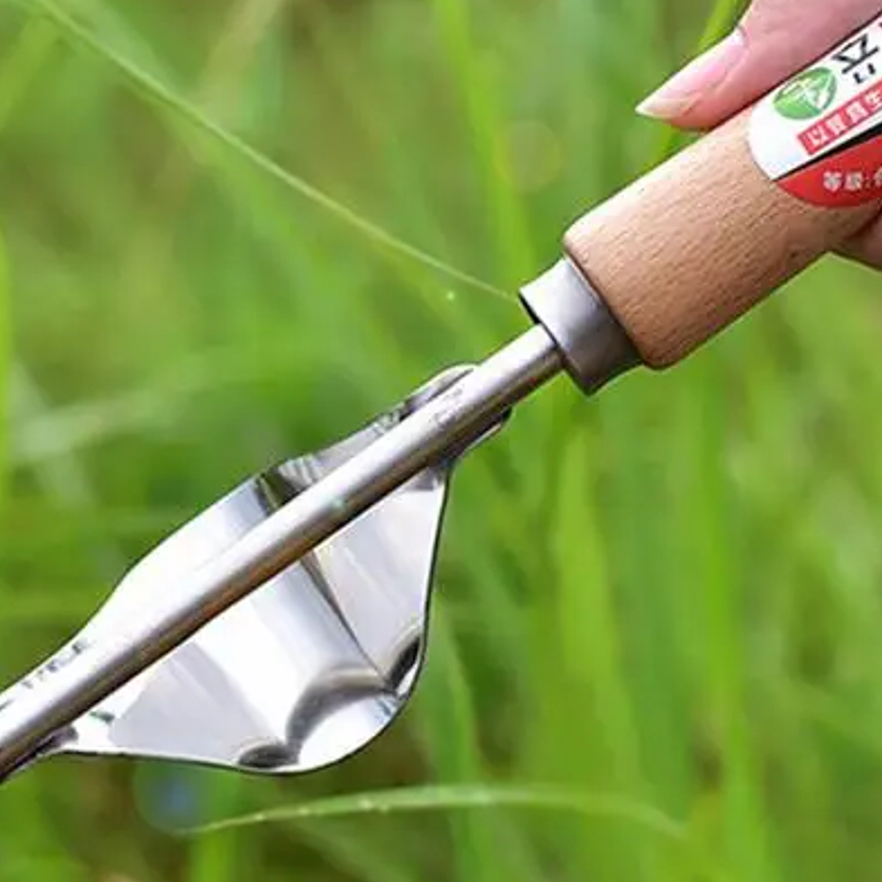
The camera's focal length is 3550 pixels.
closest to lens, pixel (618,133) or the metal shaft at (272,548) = the metal shaft at (272,548)
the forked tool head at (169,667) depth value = 0.547 m
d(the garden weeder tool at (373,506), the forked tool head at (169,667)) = 0.040 m
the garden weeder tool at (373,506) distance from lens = 0.548 m
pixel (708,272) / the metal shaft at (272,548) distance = 0.083 m
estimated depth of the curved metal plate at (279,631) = 0.554 m
